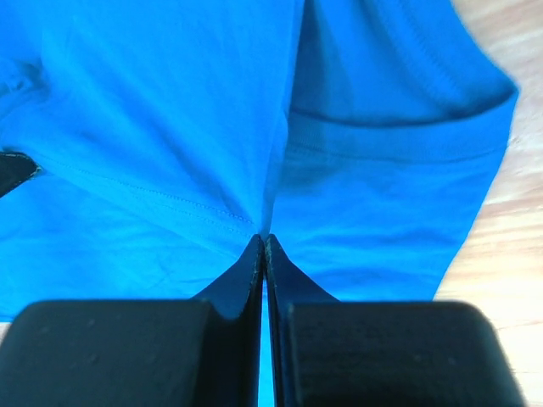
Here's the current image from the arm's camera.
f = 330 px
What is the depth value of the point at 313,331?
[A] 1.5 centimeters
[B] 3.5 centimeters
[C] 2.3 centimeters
B

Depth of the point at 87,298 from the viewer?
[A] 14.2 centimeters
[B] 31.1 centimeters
B

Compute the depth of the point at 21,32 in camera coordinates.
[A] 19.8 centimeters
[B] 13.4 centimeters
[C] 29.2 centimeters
A

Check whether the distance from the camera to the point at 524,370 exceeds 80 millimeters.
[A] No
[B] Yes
B

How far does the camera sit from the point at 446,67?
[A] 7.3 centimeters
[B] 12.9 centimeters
B

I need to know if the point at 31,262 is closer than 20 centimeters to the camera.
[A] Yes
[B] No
B

